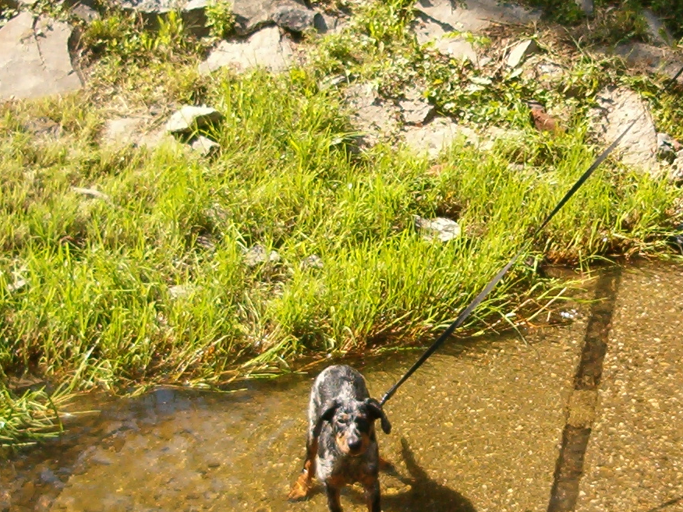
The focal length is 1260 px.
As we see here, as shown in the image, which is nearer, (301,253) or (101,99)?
(301,253)

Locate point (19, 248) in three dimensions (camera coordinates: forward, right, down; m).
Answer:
(5.96, -1.45, -0.03)

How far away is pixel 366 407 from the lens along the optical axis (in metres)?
4.02

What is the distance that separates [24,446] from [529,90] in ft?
11.4

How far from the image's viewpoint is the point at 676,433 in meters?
4.65

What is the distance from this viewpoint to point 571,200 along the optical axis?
6.13 metres

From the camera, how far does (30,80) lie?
24.0 feet

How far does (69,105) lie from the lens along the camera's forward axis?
23.2 ft

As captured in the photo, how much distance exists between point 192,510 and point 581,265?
2.39 metres

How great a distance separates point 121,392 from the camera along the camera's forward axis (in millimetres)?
5186

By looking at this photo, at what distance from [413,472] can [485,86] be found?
306 cm

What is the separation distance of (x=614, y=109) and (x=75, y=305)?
3.16 m

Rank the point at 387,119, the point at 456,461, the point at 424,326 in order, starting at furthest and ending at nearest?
the point at 387,119
the point at 424,326
the point at 456,461

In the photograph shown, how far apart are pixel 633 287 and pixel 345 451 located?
2.26 meters

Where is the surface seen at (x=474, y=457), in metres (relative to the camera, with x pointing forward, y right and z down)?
(4.62, 0.49, 0.75)

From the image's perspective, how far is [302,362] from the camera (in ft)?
17.4

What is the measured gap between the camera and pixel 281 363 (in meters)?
5.28

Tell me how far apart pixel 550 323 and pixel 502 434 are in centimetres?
95

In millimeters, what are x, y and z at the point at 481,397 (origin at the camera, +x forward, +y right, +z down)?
(4997, 559, 564)

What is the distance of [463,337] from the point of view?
17.9 ft

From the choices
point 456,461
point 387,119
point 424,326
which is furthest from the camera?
point 387,119

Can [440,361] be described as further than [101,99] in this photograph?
No

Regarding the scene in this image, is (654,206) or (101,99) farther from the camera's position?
(101,99)
